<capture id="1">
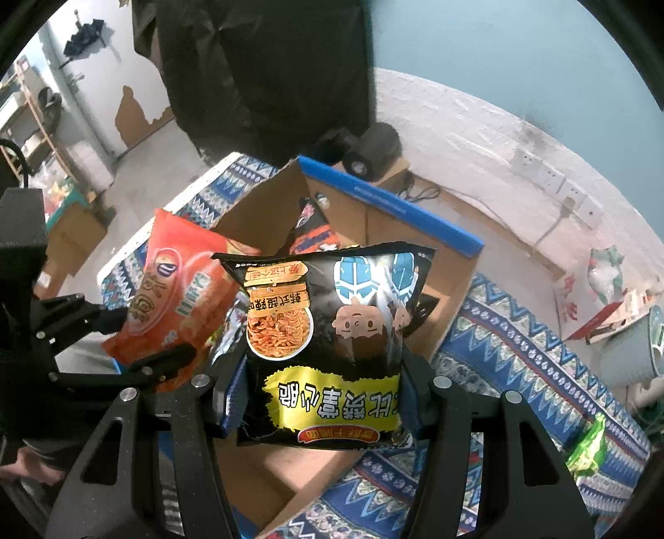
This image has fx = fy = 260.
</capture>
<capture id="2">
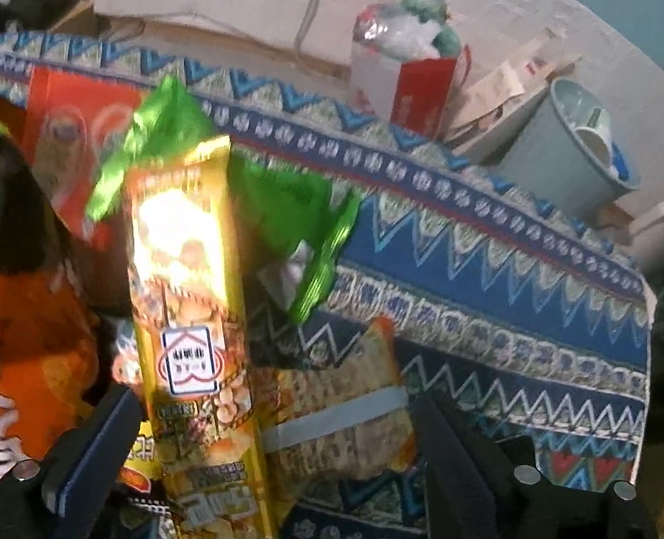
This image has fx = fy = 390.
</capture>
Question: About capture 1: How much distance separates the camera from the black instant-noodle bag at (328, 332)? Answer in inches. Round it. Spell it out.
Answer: Three inches.

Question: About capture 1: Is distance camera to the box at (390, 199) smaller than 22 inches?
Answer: Yes.

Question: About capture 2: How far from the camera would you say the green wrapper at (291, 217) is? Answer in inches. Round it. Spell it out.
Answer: Seven inches.

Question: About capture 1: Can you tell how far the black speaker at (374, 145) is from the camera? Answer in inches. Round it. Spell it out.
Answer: Twenty-nine inches.

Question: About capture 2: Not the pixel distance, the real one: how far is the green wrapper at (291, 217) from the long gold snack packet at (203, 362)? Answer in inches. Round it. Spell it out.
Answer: Three inches.

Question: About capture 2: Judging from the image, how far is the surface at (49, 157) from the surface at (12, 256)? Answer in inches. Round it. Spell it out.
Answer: Five inches.

